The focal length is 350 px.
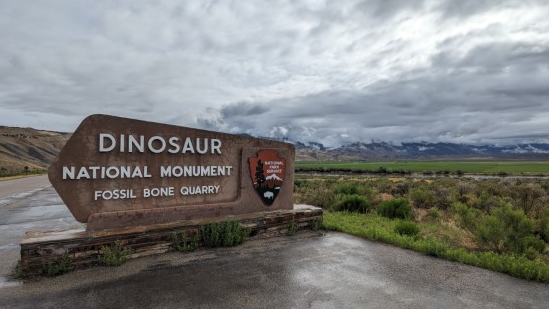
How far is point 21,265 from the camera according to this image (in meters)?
5.19

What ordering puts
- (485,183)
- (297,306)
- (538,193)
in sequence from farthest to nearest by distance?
(485,183) > (538,193) > (297,306)

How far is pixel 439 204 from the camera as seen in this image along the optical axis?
14.0 meters

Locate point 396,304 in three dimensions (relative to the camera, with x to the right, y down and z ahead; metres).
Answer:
(1.49, 1.83, 4.24)

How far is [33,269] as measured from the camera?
5184mm

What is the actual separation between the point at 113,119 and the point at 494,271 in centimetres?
690

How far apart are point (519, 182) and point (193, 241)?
2766 centimetres

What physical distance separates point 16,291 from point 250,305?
3154 mm

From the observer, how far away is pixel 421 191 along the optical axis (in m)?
15.3

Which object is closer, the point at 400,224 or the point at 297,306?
the point at 297,306

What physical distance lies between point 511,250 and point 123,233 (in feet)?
23.4

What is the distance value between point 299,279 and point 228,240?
2072 millimetres

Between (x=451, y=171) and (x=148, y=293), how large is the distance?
73.1 meters

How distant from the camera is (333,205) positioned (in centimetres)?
1302

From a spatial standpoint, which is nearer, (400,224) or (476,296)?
(476,296)

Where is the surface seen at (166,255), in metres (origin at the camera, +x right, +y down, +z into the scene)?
(-1.90, 1.78, 6.18)

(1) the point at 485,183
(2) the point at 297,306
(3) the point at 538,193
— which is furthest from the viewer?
(1) the point at 485,183

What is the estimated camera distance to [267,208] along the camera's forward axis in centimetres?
824

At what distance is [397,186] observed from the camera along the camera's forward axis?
21.2m

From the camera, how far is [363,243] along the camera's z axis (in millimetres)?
7305

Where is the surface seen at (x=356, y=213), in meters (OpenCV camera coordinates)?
(2.83, 2.04, 12.03)

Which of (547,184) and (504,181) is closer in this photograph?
(547,184)

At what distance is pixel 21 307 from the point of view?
4.14 m
